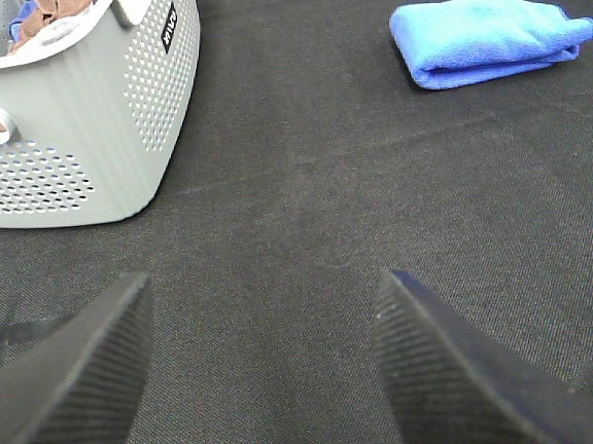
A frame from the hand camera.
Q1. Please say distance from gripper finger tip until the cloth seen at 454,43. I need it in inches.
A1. 17.2 in

